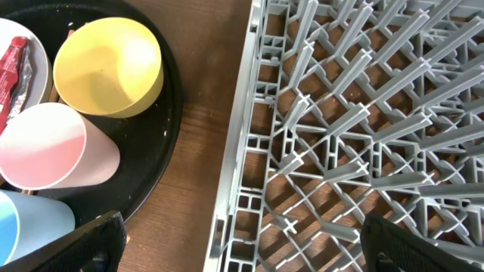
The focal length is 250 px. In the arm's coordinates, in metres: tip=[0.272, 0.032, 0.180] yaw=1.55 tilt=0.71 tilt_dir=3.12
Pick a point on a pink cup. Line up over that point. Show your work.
Pink cup: at (59, 154)
Spot straight below the gripper: (239, 213)
Gap right in the picture ≈ -0.192 m
Gap up in the picture ≈ 0.059 m
Picture right, in the arm's axes = (cos(yaw), sin(yaw)) = (cos(1.55), sin(1.55)) = (0.021, 1.000)
Picture up, in the arm's axes = (-sin(yaw), cos(yaw)) = (-1.000, 0.021)
Move = gap right × picture right + gap up × picture up = -0.192 × (0.021, 1.000) + 0.059 × (-1.000, 0.021) = (-0.063, -0.191) m
Goal = tip + move = (0.272, 0.032) + (-0.063, -0.191) = (0.209, -0.159) m
Length of the move = √((-0.063)² + (-0.191)²) = 0.201 m
Lined up before moving (within 0.02 m)? 0.201 ≥ 0.02, so no
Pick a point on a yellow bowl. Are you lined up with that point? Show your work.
Yellow bowl: at (108, 67)
Spot straight below the gripper: (239, 213)
Gap right in the picture ≈ -0.174 m
Gap up in the picture ≈ 0.180 m
Picture right, in the arm's axes = (cos(yaw), sin(yaw)) = (cos(1.55), sin(1.55)) = (0.021, 1.000)
Picture up, in the arm's axes = (-sin(yaw), cos(yaw)) = (-1.000, 0.021)
Move = gap right × picture right + gap up × picture up = -0.174 × (0.021, 1.000) + 0.180 × (-1.000, 0.021) = (-0.184, -0.170) m
Goal = tip + move = (0.272, 0.032) + (-0.184, -0.170) = (0.088, -0.138) m
Length of the move = √((-0.184)² + (-0.170)²) = 0.251 m
Lined up (within 0.02 m)? 0.251 ≥ 0.02, so no
